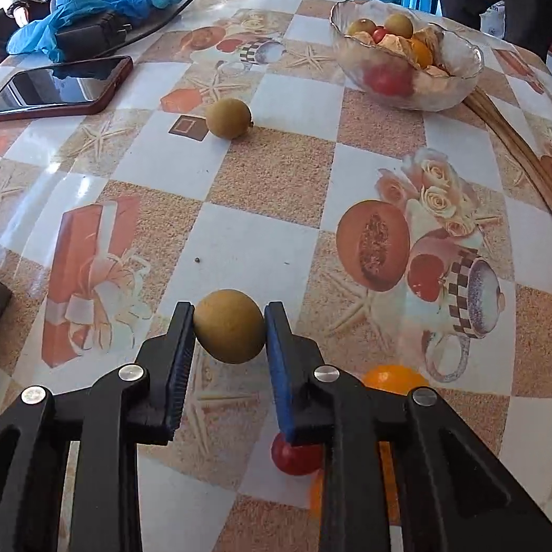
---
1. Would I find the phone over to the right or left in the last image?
Left.
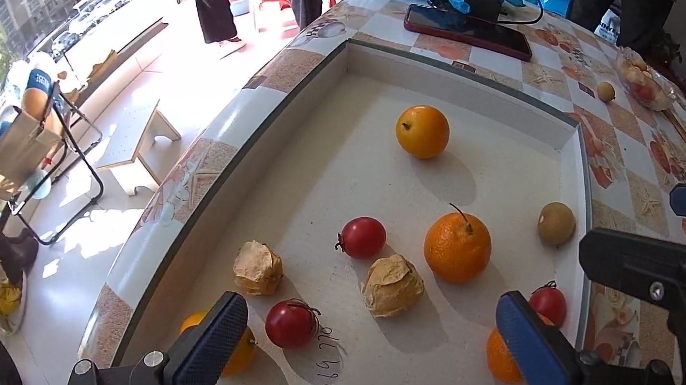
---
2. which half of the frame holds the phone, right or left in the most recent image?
Right.
